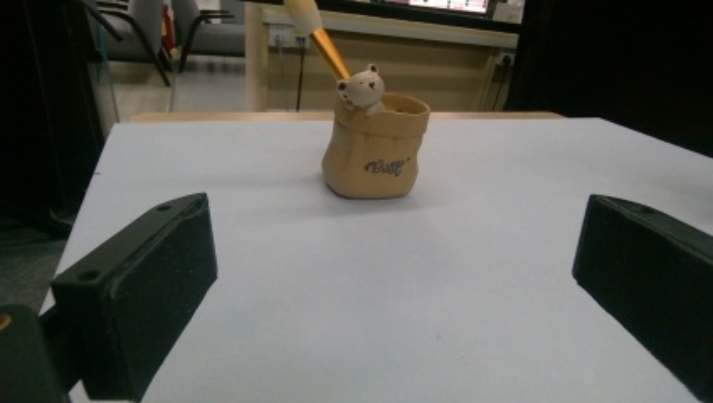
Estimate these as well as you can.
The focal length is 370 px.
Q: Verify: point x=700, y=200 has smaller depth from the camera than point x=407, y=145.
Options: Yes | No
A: No
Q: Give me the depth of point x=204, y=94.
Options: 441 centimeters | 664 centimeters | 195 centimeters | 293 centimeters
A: 293 centimeters
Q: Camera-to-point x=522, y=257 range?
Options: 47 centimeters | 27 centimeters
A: 27 centimeters
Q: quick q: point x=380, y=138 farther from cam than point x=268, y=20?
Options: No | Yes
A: No
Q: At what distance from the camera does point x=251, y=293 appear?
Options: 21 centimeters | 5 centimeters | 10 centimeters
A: 21 centimeters
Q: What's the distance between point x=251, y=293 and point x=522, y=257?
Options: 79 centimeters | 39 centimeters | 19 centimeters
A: 19 centimeters
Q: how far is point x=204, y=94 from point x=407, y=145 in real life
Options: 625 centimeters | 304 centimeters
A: 304 centimeters
